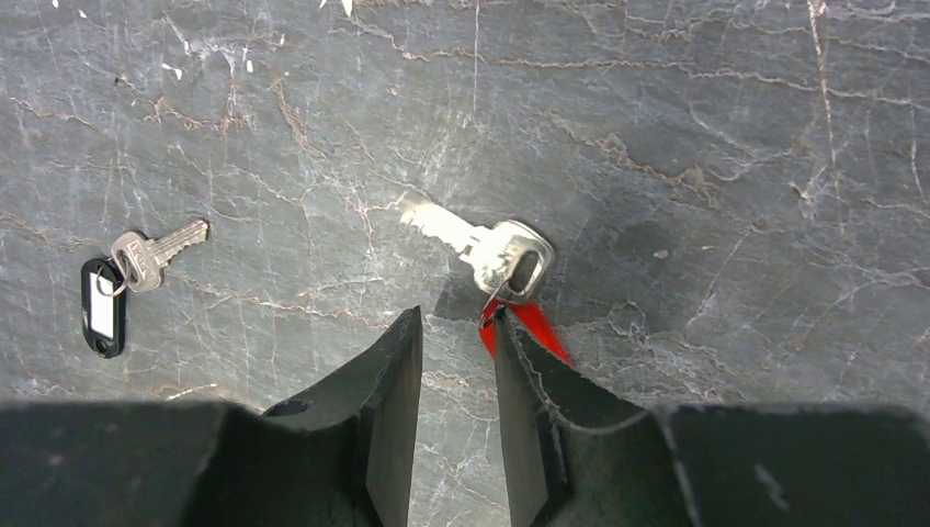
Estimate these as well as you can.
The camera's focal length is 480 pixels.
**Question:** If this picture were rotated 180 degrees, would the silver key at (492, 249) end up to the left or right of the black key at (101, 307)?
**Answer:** Left.

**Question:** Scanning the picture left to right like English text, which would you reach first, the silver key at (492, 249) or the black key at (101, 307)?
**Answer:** The black key.

